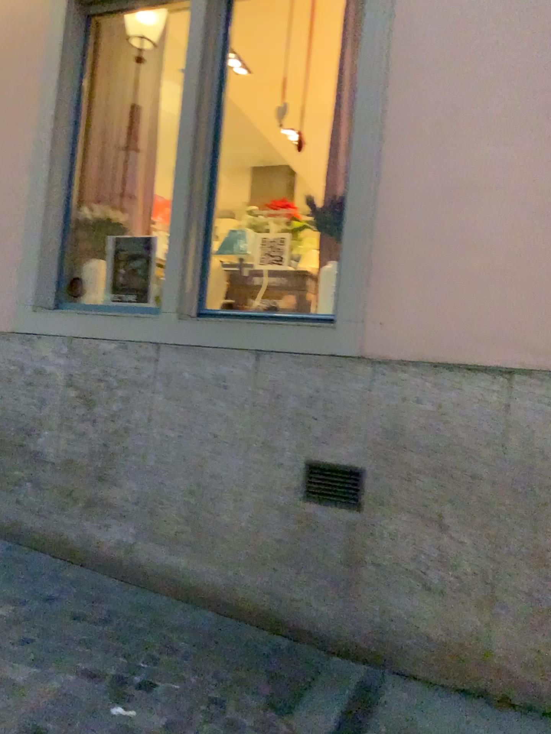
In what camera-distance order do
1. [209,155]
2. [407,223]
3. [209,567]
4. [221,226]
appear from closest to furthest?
[407,223] → [209,567] → [209,155] → [221,226]

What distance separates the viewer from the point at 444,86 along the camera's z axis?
9.55 feet

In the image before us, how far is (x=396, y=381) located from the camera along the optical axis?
2883 mm

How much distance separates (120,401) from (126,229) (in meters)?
1.35

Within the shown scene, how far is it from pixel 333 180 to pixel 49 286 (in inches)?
75.1

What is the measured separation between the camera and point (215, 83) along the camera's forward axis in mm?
3570

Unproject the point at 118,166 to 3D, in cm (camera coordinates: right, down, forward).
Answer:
(-109, -134, 422)

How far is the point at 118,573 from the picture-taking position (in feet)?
10.9

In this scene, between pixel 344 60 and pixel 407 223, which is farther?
pixel 344 60

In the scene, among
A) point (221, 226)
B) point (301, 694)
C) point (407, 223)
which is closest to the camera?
point (301, 694)

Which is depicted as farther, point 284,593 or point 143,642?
point 284,593

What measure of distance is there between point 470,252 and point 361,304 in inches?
22.0

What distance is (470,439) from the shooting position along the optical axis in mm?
2730

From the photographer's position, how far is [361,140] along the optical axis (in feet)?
10.0

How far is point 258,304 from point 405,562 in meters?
1.68

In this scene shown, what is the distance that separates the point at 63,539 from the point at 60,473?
38 centimetres

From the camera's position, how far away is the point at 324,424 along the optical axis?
9.82 ft

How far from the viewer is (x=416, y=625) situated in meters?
2.73

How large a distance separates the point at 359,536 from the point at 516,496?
0.74 metres

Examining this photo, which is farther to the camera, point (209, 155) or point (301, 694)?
point (209, 155)

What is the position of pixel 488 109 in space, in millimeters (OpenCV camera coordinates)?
(994, -1166, 2826)

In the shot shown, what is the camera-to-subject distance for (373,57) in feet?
10.1

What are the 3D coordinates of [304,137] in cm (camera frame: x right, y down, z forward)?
(19, -139, 380)
